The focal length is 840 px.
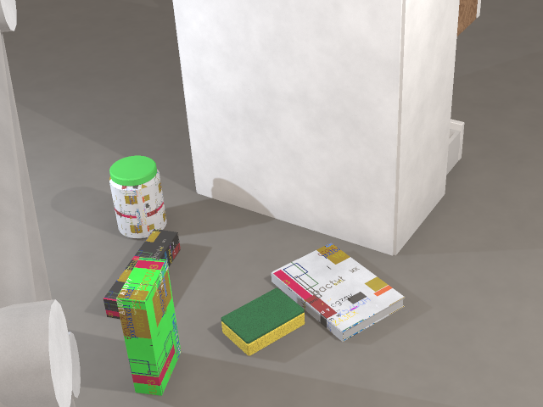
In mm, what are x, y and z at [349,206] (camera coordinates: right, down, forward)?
(132, 5, 1401)

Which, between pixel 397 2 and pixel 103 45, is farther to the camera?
pixel 103 45

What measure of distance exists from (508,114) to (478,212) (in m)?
0.390

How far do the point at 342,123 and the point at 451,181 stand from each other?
362 millimetres

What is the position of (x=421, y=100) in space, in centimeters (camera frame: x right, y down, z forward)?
(23.6, -16.2, 131.1)

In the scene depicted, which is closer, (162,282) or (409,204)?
(162,282)

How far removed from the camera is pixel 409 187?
1.372 metres

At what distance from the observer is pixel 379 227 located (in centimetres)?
138.9

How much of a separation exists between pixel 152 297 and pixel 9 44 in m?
1.371

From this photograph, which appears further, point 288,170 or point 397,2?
point 288,170

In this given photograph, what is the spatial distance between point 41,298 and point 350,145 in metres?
0.591

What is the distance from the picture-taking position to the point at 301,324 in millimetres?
1269

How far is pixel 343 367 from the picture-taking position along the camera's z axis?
1.197m

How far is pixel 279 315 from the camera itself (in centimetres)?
125.2

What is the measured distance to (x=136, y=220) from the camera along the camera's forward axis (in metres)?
1.454

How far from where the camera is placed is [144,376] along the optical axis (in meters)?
1.156

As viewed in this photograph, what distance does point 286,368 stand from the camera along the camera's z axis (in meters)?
1.202
